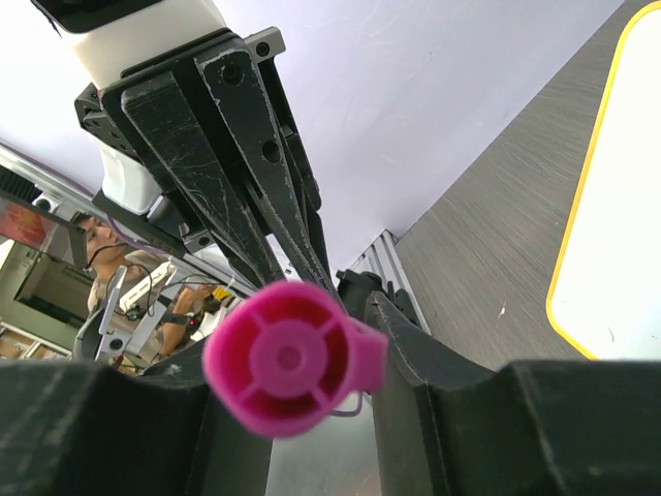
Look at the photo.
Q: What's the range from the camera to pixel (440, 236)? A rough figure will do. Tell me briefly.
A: Around 68 centimetres.
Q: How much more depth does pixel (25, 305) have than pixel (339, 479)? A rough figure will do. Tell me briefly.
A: My estimate is 295 centimetres.
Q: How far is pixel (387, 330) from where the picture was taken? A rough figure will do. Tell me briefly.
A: The camera is 10 centimetres from pixel (387, 330).
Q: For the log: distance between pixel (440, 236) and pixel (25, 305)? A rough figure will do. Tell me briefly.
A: Approximately 406 centimetres.
